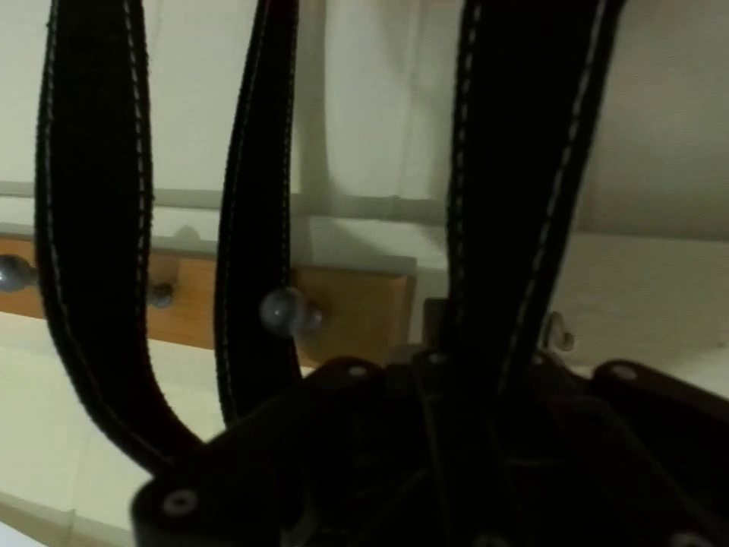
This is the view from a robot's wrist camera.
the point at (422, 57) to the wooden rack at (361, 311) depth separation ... 35 mm
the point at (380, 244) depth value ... 236 mm
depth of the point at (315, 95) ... 278 mm
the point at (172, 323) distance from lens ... 258 mm
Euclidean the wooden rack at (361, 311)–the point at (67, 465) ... 209 mm
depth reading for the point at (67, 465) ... 309 mm
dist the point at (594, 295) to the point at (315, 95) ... 162 mm
